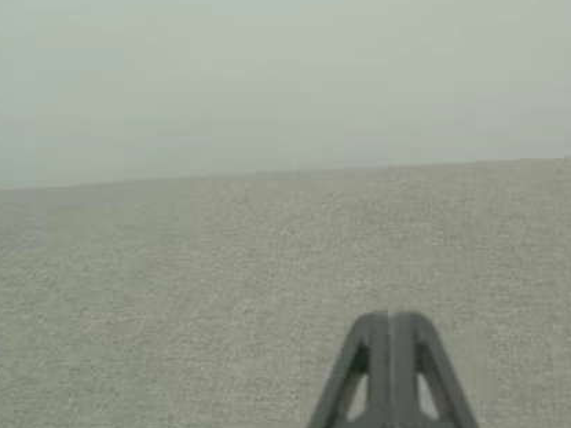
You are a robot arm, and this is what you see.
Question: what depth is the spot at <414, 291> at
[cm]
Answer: The camera is 35.4 cm from the spot at <414, 291>.

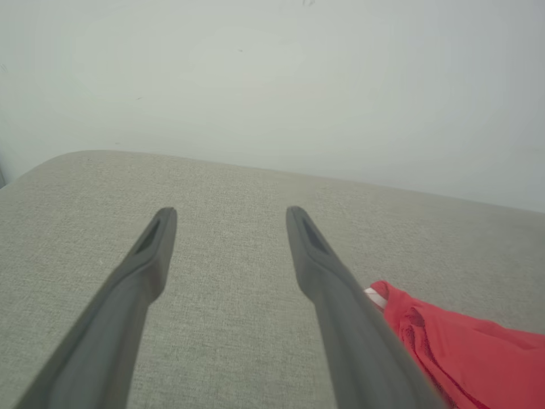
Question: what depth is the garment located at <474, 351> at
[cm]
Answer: The camera is 20.5 cm from the garment located at <474, 351>.

